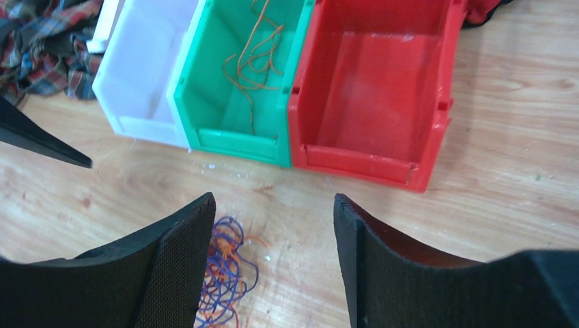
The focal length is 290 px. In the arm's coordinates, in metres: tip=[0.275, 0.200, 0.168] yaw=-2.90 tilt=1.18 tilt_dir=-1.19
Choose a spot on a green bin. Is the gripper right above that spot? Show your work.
Green bin: pixel (235, 140)
Going straight down, the gripper lands at: (328, 225)
Offset right in the picture ~ -0.084 m
Offset up in the picture ~ 0.082 m
Picture right, in the arm's axes = (cos(yaw), sin(yaw)) = (cos(-2.90), sin(-2.90)) = (-0.971, -0.239)
Picture up, in the arm's axes = (-sin(yaw), cos(yaw)) = (0.239, -0.971)
Move = offset right * picture right + offset up * picture up = -0.084 * (-0.971, -0.239) + 0.082 * (0.239, -0.971) = (0.101, -0.060) m
Goal = tip + move = (0.275, 0.200) + (0.101, -0.060) = (0.376, 0.140) m
Length of the move = sqrt(0.101**2 + (-0.060)**2) = 0.117 m
Lined up (within 0.02 m)? 0.117 >= 0.02, so no
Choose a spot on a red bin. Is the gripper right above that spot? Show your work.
Red bin: pixel (356, 160)
Going straight down, the gripper lands at: (328, 225)
Offset right in the picture ~ 0.033 m
Offset up in the picture ~ 0.052 m
Picture right, in the arm's axes = (cos(yaw), sin(yaw)) = (cos(-2.90), sin(-2.90)) = (-0.971, -0.239)
Picture up, in the arm's axes = (-sin(yaw), cos(yaw)) = (0.239, -0.971)
Move = offset right * picture right + offset up * picture up = 0.033 * (-0.971, -0.239) + 0.052 * (0.239, -0.971) = (-0.020, -0.058) m
Goal = tip + move = (0.275, 0.200) + (-0.020, -0.058) = (0.255, 0.142) m
Length of the move = sqrt((-0.020)**2 + (-0.058)**2) = 0.061 m
Lined up (within 0.02 m)? 0.061 >= 0.02, so no
